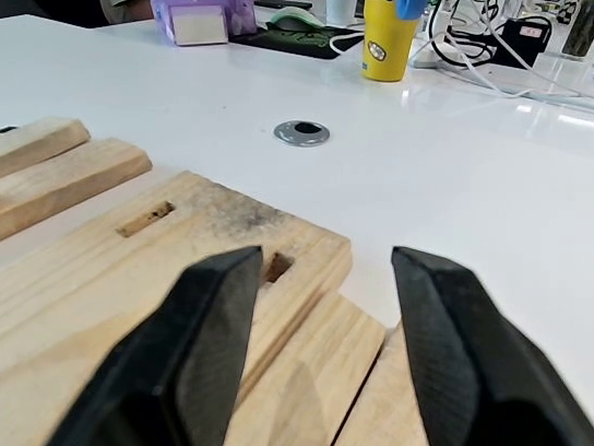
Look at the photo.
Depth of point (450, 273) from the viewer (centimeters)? Approx. 7.2 centimeters
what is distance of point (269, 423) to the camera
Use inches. Approx. 4.5 inches
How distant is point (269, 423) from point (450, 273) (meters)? Approx. 0.087 meters
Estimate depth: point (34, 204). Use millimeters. Approx. 230 millimeters
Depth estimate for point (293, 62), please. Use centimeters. Approx. 57.9 centimeters
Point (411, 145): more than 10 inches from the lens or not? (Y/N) Y
